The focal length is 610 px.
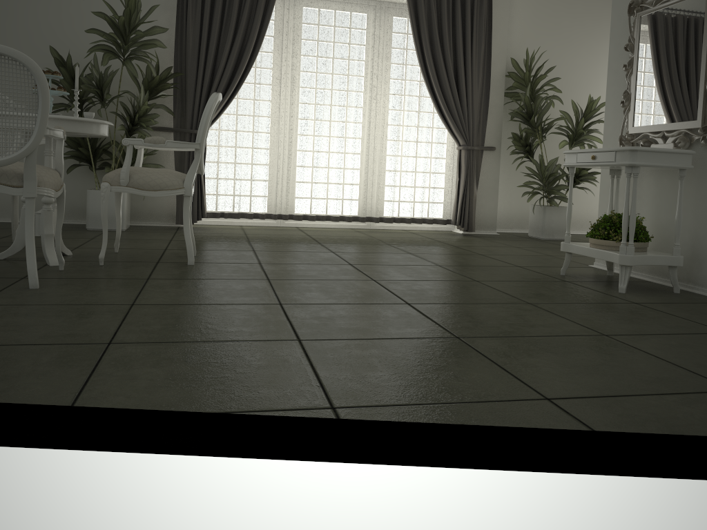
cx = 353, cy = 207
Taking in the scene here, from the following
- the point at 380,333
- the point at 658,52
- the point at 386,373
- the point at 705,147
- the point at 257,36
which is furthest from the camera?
the point at 257,36

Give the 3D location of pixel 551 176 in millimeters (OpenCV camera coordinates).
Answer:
(2044, -320, 6277)

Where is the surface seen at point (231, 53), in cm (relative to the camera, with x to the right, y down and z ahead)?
(-117, -147, 583)

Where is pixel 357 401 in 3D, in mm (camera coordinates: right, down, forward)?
(10, 495, 1555)

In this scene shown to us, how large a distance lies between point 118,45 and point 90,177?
1.42 m

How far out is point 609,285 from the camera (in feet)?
11.8

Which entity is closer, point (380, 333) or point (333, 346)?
point (333, 346)

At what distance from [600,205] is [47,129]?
358cm

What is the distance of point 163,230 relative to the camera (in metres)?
5.57

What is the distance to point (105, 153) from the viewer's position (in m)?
5.54

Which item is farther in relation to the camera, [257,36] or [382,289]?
[257,36]

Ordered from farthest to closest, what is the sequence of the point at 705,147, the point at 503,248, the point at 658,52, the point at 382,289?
1. the point at 503,248
2. the point at 658,52
3. the point at 705,147
4. the point at 382,289

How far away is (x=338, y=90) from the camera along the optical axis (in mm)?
6279

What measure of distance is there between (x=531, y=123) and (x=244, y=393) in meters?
5.44

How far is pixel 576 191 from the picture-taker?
7.39 metres

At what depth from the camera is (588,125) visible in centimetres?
659

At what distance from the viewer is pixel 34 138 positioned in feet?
8.83

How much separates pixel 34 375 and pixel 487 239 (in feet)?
16.7

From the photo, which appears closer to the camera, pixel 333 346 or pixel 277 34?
pixel 333 346

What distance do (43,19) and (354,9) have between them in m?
2.99

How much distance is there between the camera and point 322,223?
6.67 meters

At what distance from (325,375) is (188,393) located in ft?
1.27

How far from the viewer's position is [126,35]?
16.9 ft
